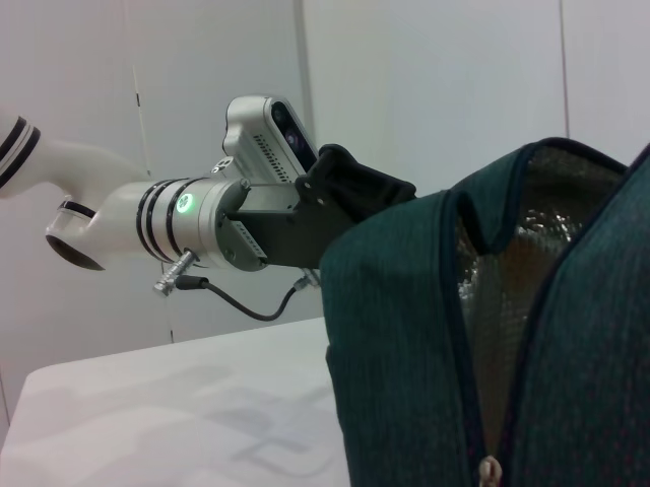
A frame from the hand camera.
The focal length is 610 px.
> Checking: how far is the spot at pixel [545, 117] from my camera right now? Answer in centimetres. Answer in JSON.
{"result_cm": 67.4}
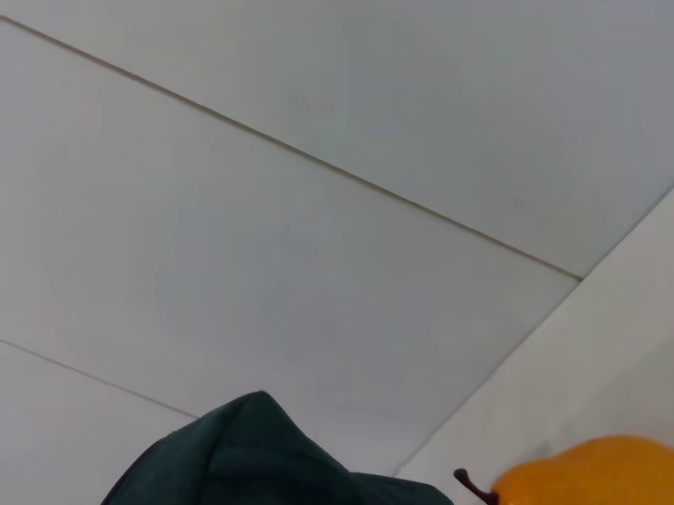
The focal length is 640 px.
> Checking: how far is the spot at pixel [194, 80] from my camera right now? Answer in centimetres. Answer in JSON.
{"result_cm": 42.3}
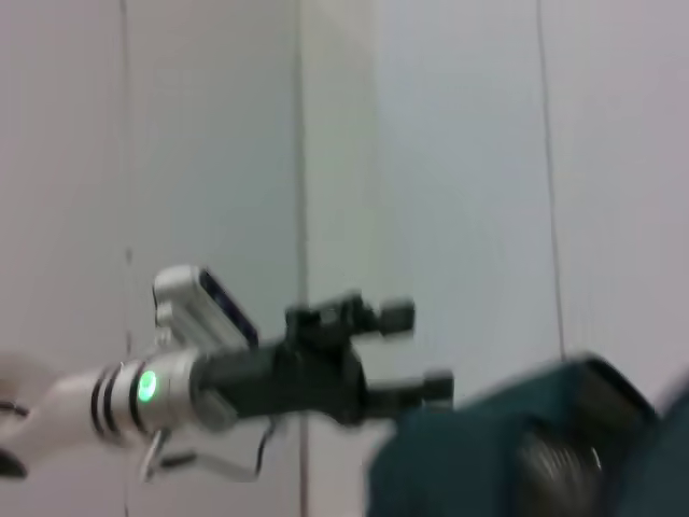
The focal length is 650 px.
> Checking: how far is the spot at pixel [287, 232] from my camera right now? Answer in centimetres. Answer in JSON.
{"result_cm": 140.2}
